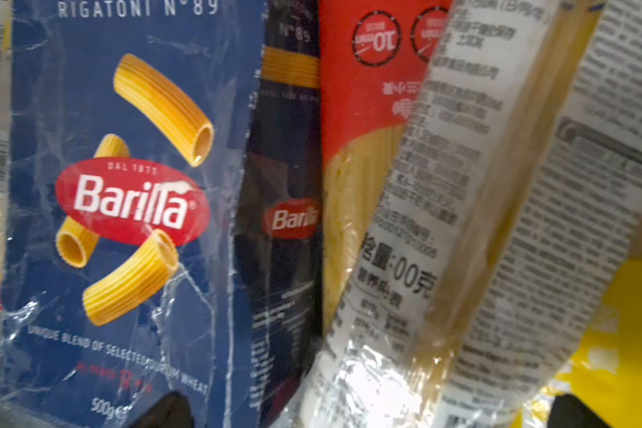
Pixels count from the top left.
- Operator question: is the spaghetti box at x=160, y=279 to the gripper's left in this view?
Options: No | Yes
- Yes
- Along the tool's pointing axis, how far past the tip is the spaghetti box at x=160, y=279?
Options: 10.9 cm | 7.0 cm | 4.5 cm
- 7.0 cm
